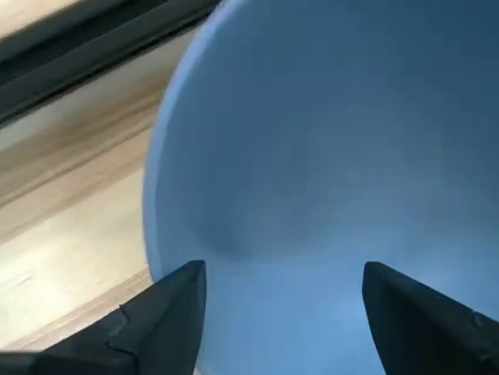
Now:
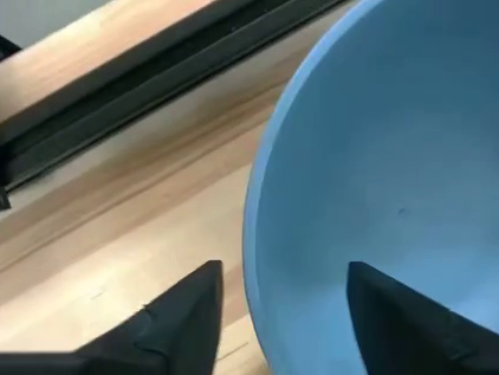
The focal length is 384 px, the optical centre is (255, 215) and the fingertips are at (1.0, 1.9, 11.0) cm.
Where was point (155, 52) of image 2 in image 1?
[77, 23]
